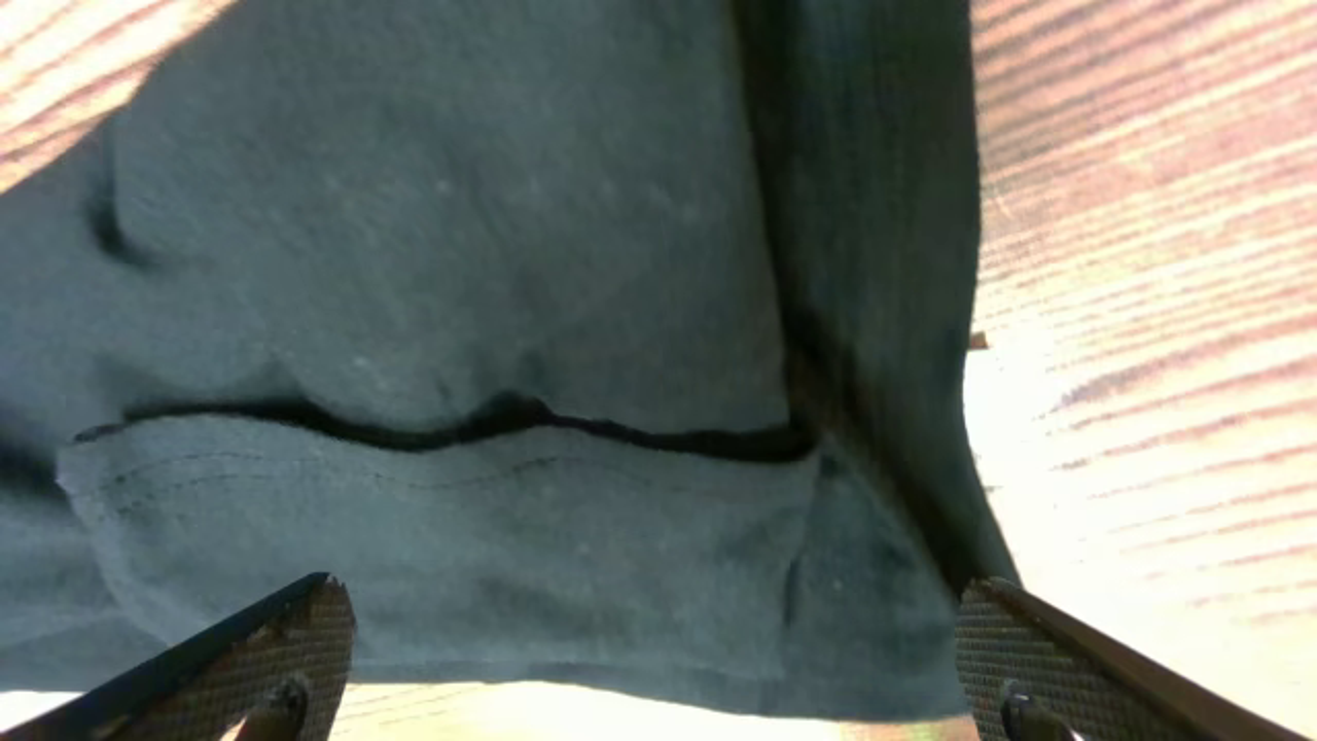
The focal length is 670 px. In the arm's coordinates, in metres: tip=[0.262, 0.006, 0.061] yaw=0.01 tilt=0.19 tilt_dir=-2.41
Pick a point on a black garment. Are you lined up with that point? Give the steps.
Black garment: pixel (414, 270)
Where the gripper would land: (689, 401)
Gap right in the image ≈ -0.057 m
Gap up in the image ≈ 0.026 m
Image right, in the arm's axes = (cos(yaw), sin(yaw)) = (cos(0.01), sin(0.01)) = (1.000, 0.010)
Image up, in the arm's axes = (-sin(yaw), cos(yaw)) = (-0.010, 1.000)
Move = gap right · image right + gap up · image up = -0.057 · (1.000, 0.010) + 0.026 · (-0.010, 1.000) = (-0.057, 0.025) m
Goal = tip + move = (0.262, 0.006) + (-0.057, 0.025) = (0.205, 0.031) m
Distance to move = √((-0.057)² + 0.025²) = 0.062 m
Lined up (within 0.02 m)? 0.062 ≥ 0.02, so no
